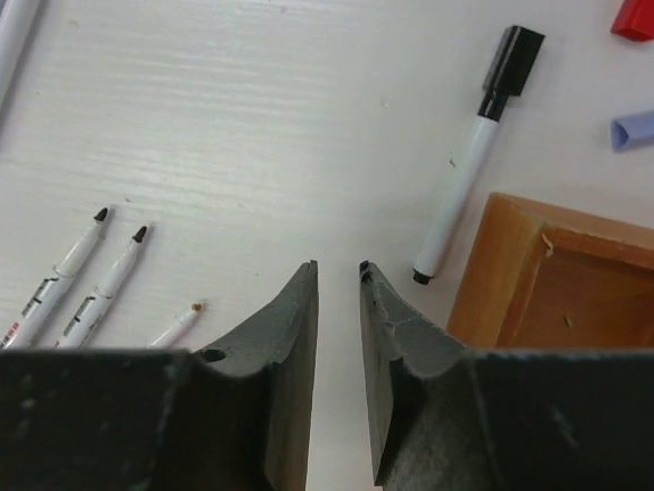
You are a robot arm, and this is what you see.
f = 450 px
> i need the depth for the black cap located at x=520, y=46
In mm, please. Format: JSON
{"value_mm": 158}
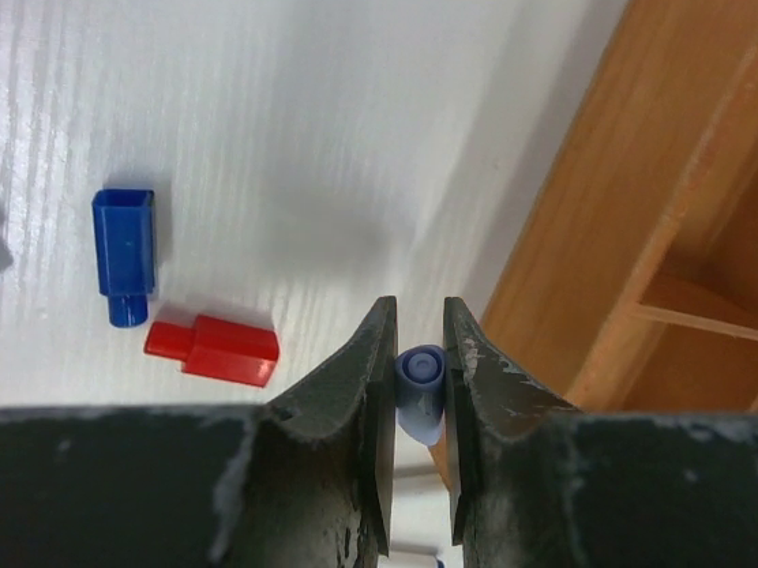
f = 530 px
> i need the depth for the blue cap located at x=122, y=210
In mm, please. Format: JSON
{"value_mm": 118}
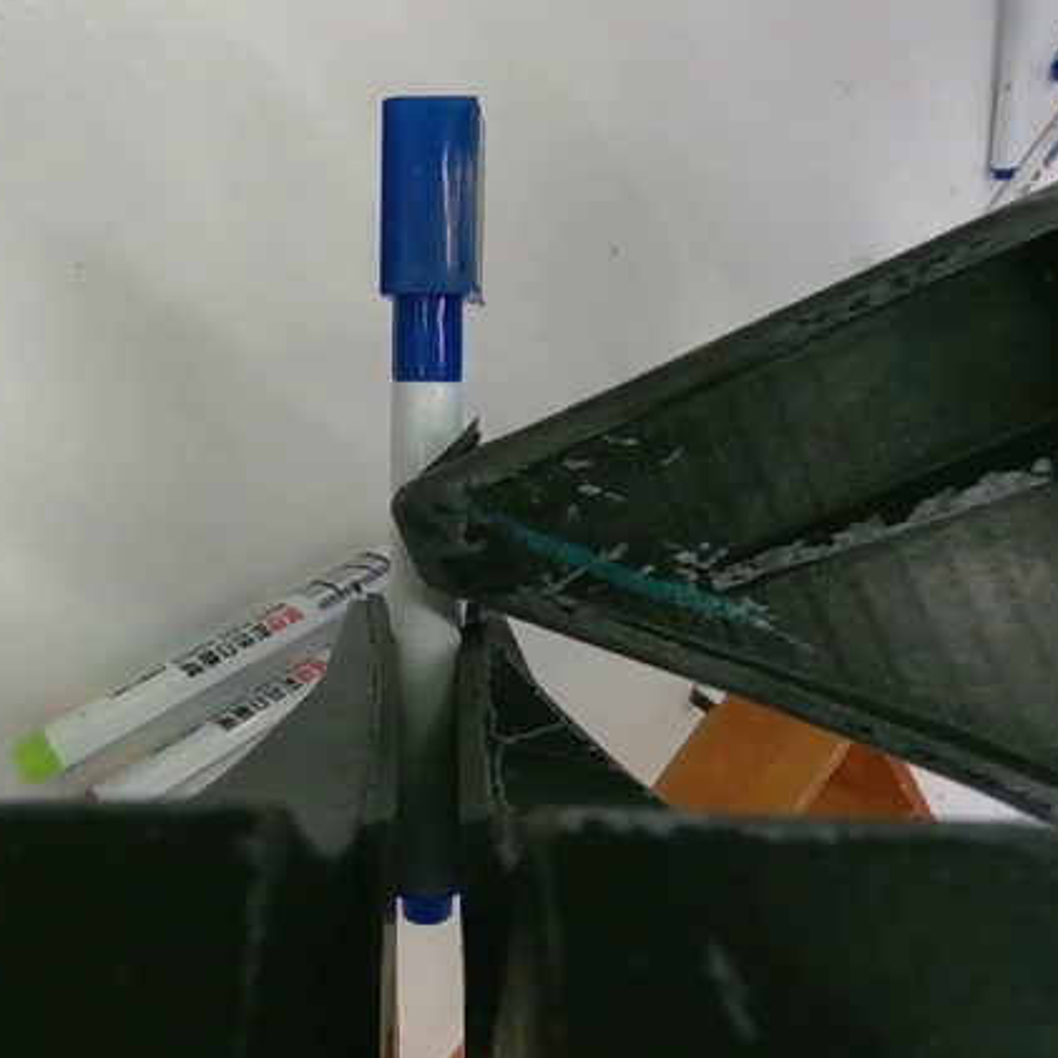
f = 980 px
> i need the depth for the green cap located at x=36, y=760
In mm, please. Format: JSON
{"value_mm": 204}
